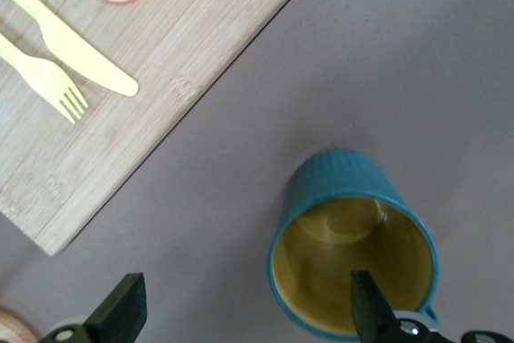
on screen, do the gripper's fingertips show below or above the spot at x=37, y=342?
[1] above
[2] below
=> 1
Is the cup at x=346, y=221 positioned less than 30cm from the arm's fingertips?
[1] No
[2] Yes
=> 2
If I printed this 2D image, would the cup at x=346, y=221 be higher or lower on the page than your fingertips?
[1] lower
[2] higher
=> 2
